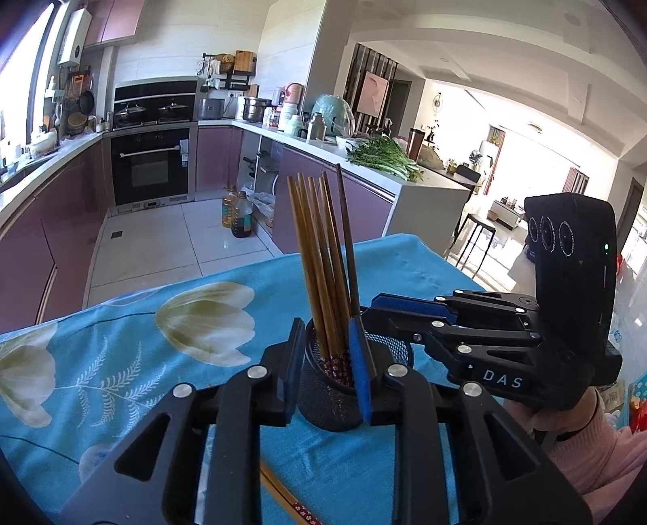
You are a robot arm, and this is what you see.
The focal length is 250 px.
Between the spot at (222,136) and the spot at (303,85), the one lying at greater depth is the spot at (222,136).
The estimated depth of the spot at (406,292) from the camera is 402 mm.
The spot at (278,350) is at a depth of 95 mm.
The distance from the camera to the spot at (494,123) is 4163 mm.
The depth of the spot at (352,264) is 202 mm.
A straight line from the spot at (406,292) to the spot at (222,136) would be 2200 mm long.
